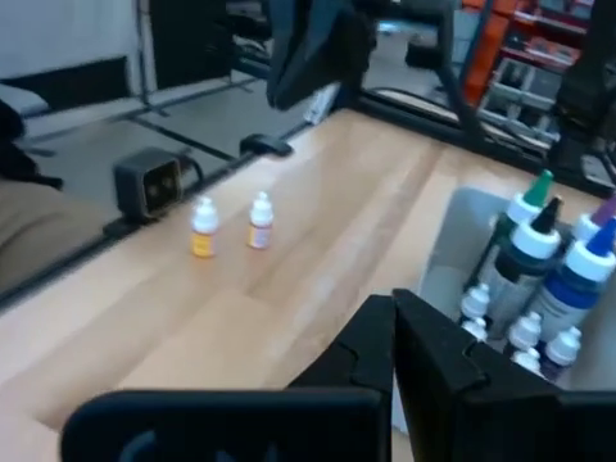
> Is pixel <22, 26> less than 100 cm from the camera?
No
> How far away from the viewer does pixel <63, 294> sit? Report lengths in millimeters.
About 288 mm.
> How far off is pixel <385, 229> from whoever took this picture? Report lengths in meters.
That's 0.412 m.
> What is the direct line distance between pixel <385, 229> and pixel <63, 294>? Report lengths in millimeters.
That's roughly 272 mm.
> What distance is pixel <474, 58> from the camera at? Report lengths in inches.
Close to 89.9 in.
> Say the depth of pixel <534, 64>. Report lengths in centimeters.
187.6 cm or so.
